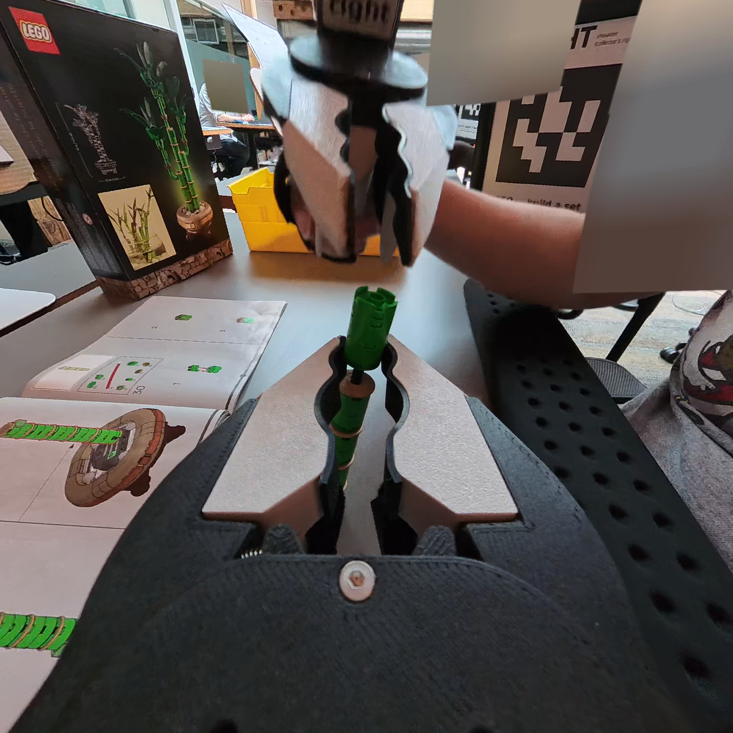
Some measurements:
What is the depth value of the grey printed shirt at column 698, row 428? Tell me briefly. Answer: Roughly 227 millimeters from the viewpoint.
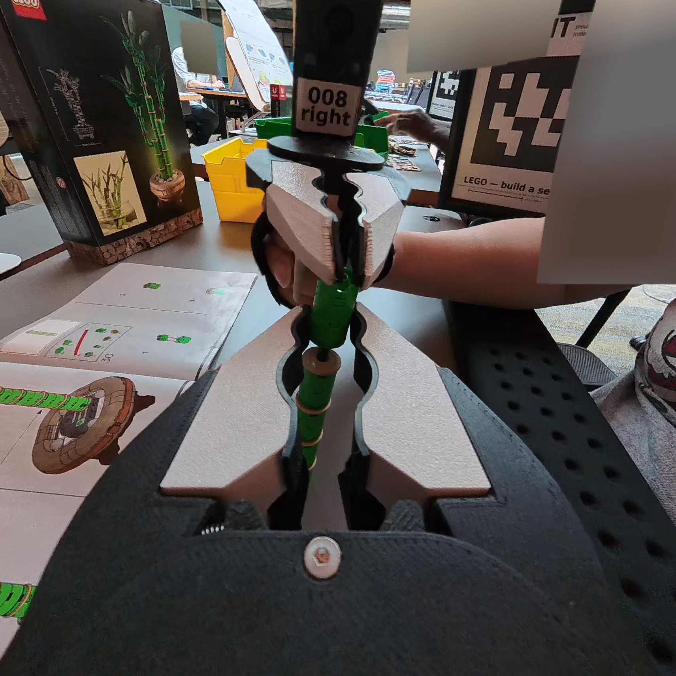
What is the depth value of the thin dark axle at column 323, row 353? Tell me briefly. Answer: Roughly 134 millimeters from the viewpoint.
